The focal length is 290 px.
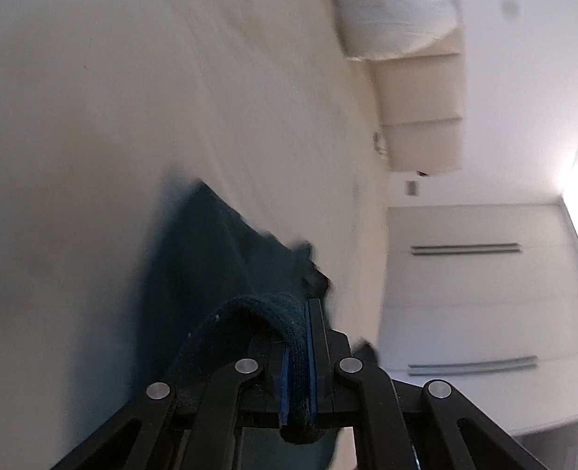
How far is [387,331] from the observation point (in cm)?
214.8

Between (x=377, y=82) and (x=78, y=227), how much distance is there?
5.744 feet

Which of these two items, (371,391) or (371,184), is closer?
(371,391)

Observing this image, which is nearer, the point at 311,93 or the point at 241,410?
the point at 241,410

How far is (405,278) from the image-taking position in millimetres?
2356

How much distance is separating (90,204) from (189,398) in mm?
111

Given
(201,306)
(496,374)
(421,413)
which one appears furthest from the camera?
(496,374)

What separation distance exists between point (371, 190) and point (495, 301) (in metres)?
1.812

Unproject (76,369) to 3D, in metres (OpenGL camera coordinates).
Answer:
(-0.108, -0.067, -0.104)

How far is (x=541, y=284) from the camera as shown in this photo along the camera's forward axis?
183.7cm

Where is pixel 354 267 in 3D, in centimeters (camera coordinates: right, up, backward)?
(16.8, -8.2, -72.7)

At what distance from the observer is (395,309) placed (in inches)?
87.87

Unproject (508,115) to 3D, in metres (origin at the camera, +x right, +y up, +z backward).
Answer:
(1.608, 0.894, -1.548)

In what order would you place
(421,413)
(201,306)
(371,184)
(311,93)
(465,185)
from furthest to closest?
1. (465,185)
2. (371,184)
3. (311,93)
4. (201,306)
5. (421,413)

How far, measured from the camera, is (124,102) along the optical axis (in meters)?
0.138

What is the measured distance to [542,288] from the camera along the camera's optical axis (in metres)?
1.820

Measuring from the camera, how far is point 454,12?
2.340 ft

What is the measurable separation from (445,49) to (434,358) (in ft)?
7.034

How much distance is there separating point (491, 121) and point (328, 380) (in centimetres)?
234.1

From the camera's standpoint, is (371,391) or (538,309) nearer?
(371,391)

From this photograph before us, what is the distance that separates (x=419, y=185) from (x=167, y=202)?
2623 mm

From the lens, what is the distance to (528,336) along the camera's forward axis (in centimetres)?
168.2

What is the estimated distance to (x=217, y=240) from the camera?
0.202m
